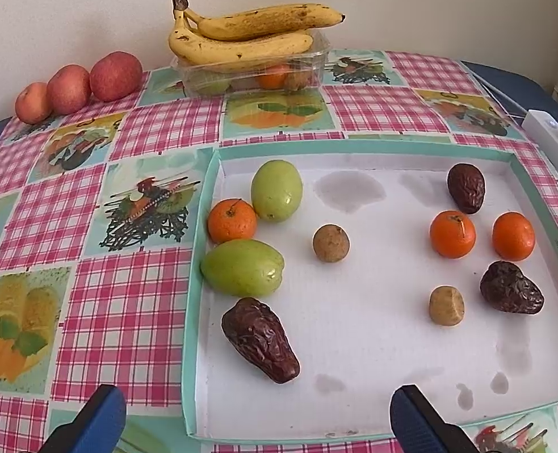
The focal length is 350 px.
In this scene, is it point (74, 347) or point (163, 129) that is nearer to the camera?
point (74, 347)

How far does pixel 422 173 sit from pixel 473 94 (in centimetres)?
24.1

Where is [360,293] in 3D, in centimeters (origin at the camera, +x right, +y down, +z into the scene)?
(5.5, 4.4, 22.8)

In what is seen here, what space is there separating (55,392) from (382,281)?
24.7cm

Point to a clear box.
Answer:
[252, 73]

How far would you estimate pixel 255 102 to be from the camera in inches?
15.46

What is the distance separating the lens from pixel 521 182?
0.906ft

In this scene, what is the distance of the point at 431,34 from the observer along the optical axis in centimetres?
47.9

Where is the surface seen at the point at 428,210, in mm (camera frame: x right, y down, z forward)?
(125, -17, 274)

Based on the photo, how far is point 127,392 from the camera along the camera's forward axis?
0.626ft

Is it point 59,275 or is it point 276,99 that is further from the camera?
point 276,99

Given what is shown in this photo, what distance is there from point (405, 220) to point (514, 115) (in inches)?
12.36

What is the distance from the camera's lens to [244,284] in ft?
0.686

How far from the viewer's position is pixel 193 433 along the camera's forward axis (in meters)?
0.156

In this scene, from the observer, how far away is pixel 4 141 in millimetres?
428

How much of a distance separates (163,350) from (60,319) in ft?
0.321

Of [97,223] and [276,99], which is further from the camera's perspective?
[276,99]

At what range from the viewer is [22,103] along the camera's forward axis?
1.372 ft
